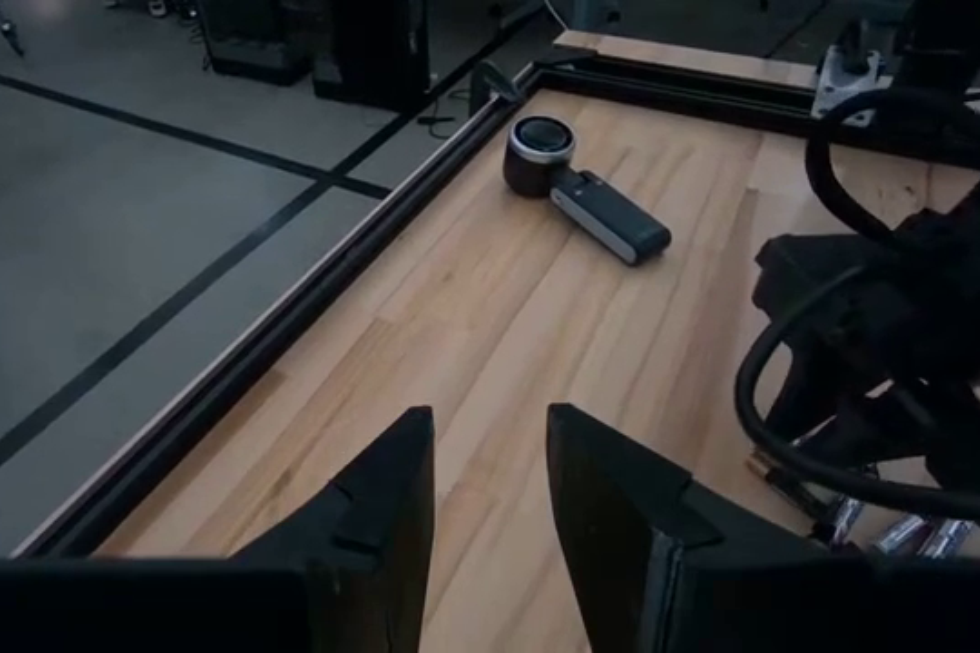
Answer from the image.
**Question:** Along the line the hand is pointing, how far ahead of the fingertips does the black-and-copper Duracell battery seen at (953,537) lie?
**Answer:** 148 millimetres

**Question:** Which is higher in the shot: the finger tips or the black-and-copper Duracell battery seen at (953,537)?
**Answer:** the finger tips

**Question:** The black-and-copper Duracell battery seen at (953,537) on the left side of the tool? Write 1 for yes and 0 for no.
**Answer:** 0

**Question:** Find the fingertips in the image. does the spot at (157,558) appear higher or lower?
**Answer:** lower

